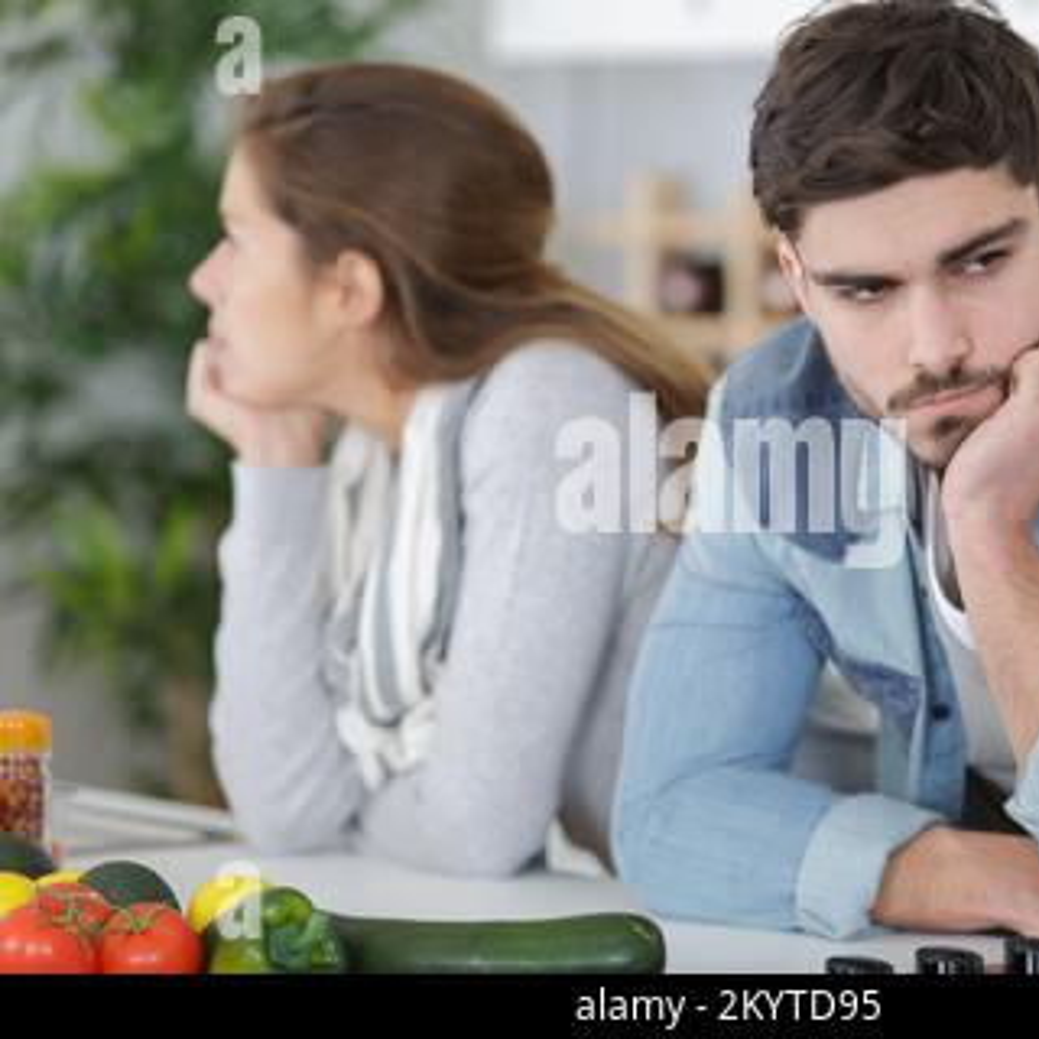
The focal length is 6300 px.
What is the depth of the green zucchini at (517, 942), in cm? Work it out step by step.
Edges: (338, 942), (665, 942)
Physical span: about 16.2 cm
Span in the image = 665 - 338 = 327 px
Depth = focal length * physical span / span in the image = 6300 * 16.2 / 327 = 312.1 cm
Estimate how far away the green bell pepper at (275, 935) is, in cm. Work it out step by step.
Edges: (204, 937), (339, 936)
Physical span: about 6.6 cm
Span in the image = sqrt((339 - 204)^2 + (937 - 936)^2) = 135 px
Depth = focal length * physical span / span in the image = 6300 * 6.6 / 135 = 308.0 cm
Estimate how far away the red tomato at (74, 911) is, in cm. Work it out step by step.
Edges: (39, 887), (106, 924)
Physical span: about 3.7 cm
Span in the image = sqrt((106 - 39)^2 + (924 - 887)^2) = 77 px
Depth = focal length * physical span / span in the image = 6300 * 3.7 / 77 = 302.7 cm
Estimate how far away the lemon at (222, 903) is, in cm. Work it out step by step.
Edges: (190, 925), (261, 877)
Physical span: about 4.2 cm
Span in the image = sqrt((261 - 190)^2 + (925 - 877)^2) = 86 px
Depth = focal length * physical span / span in the image = 6300 * 4.2 / 86 = 307.7 cm
